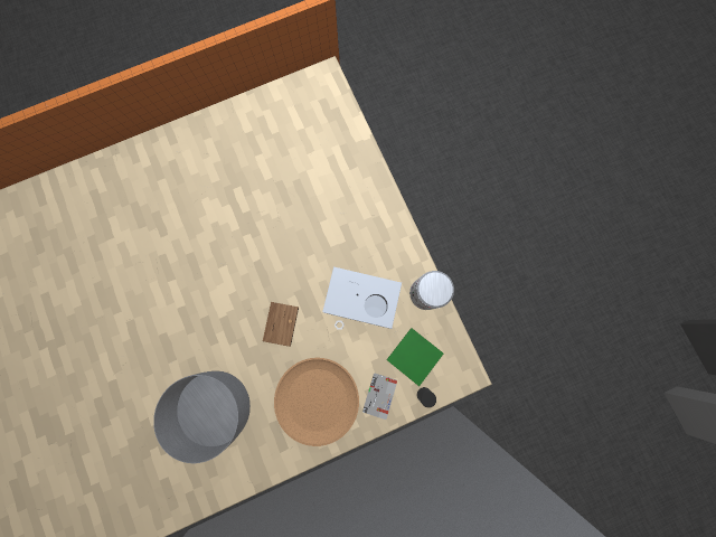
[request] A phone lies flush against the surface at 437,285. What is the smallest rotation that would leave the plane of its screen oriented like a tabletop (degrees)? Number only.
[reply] 0
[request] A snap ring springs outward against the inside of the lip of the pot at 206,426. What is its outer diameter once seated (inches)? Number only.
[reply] 6.3
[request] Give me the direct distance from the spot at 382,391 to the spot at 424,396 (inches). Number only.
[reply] 3.9
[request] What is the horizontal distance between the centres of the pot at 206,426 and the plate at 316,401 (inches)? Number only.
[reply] 8.8
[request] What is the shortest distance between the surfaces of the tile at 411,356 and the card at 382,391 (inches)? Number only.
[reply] 0.8
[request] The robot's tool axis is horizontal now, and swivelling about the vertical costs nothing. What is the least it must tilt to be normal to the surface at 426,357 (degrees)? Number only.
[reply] 90
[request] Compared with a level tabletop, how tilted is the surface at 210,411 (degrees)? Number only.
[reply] 0
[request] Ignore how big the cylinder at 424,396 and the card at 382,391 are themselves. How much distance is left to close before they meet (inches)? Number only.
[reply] 1.9
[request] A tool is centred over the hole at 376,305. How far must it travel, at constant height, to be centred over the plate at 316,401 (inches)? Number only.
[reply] 9.3
